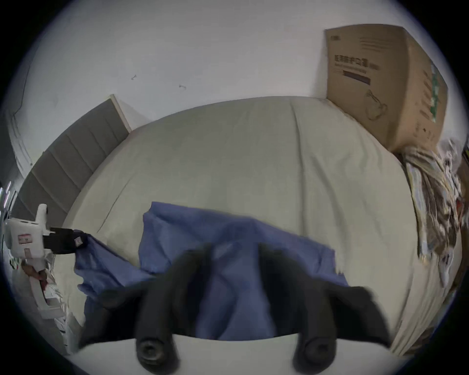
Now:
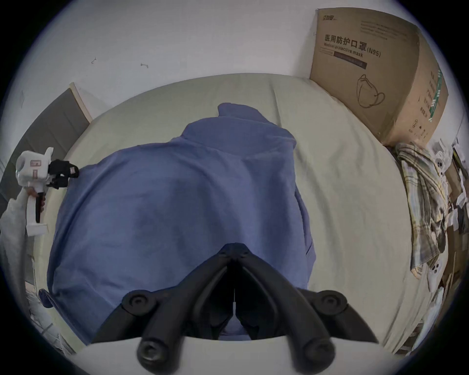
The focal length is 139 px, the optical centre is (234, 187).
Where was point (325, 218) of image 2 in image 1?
[332, 203]
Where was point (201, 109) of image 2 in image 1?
[239, 129]
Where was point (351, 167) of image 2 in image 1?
[355, 170]
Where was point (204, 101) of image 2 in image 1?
[240, 122]
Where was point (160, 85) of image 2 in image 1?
[197, 105]
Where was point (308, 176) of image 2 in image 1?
[320, 176]
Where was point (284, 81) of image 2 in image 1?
[304, 103]
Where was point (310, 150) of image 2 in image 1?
[323, 158]
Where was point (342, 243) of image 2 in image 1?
[347, 220]
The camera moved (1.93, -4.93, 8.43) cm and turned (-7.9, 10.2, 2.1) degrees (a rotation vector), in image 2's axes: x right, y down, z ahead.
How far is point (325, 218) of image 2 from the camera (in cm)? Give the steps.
Same point in image 1: (332, 203)
Lens distortion: too large to triangulate
Estimated depth ≈ 15.4 cm
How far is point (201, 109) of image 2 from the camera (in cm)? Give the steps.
Same point in image 1: (239, 129)
Lens distortion: too large to triangulate
Estimated depth ≈ 32.0 cm
